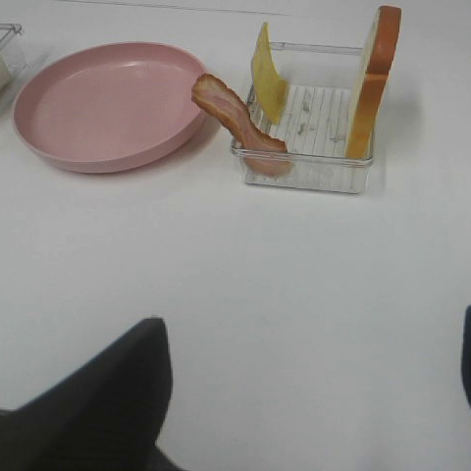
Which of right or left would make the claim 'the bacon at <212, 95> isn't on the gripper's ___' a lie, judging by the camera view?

Left

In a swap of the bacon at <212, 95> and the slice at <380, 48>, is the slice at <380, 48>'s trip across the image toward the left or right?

Left

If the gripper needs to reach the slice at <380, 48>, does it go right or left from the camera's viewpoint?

Right

